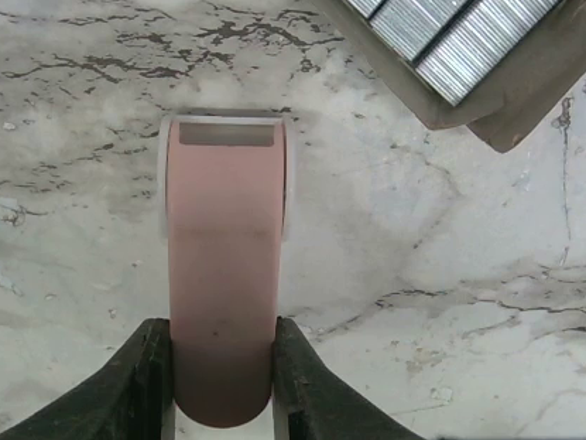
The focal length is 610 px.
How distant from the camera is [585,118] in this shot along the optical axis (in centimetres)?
14.6

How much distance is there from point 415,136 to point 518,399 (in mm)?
91

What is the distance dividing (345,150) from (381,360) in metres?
0.064

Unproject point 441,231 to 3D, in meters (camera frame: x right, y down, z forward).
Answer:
(0.037, 0.003, 0.156)

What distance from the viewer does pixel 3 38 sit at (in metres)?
0.127

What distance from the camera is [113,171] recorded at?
14.2 centimetres

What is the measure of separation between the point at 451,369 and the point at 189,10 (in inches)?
4.68

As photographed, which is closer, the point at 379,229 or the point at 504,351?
the point at 379,229

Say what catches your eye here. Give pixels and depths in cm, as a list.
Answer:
- small pink block (222,249): 11.5 cm

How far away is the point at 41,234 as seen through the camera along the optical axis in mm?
147

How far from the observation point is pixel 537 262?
16.2cm

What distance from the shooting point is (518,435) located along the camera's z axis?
190mm

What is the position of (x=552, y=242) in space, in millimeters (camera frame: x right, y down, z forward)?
(65, 6, 160)

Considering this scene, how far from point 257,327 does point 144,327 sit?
2.7 centimetres

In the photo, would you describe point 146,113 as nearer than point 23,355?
Yes

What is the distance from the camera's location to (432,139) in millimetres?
145

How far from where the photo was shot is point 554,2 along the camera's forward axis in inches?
4.99
